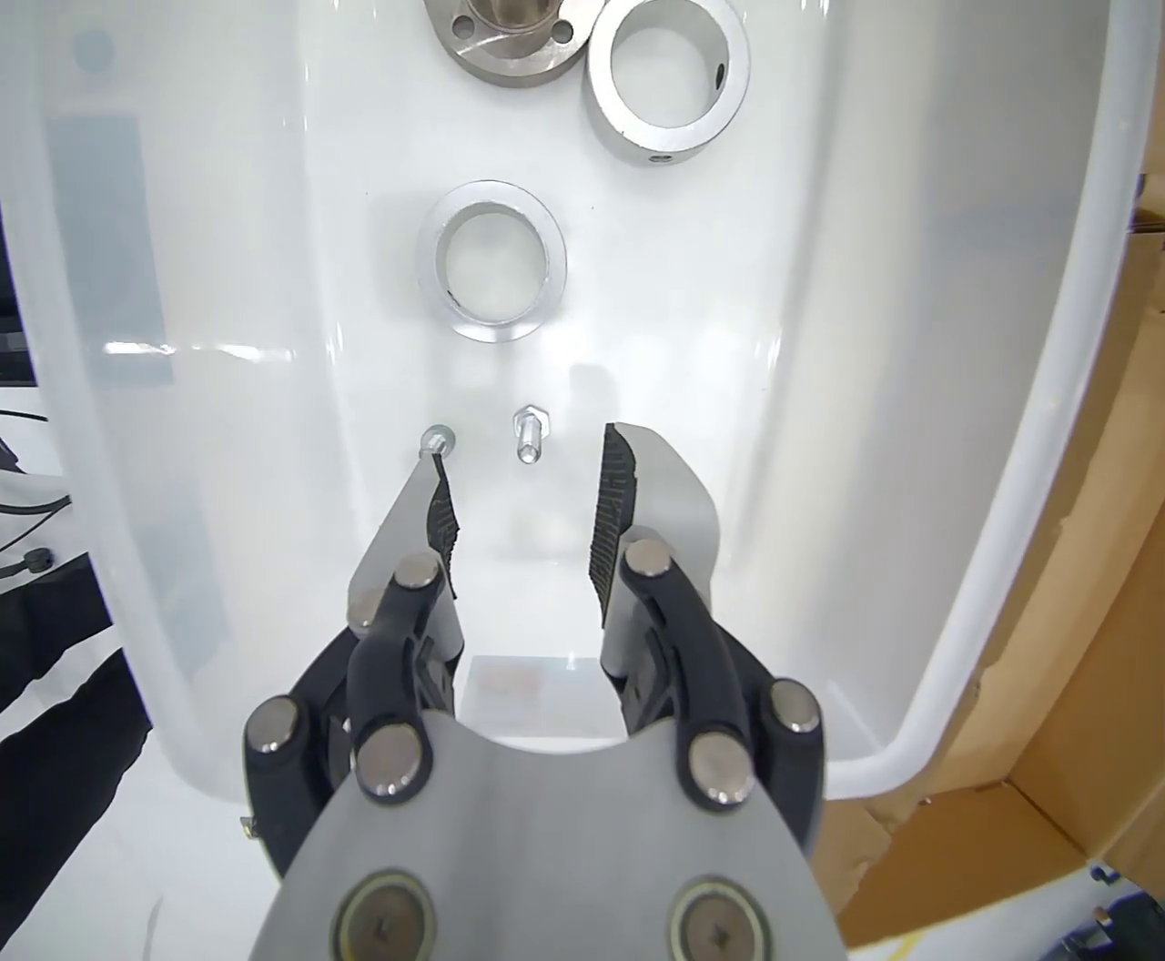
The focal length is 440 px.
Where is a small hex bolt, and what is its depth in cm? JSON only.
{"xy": [530, 435], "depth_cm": 17.8}
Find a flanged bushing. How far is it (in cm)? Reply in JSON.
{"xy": [513, 38], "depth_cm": 12.4}
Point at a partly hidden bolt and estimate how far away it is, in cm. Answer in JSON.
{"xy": [436, 440], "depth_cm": 17.6}
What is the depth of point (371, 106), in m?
0.138
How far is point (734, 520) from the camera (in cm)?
19.7
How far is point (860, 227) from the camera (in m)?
0.156
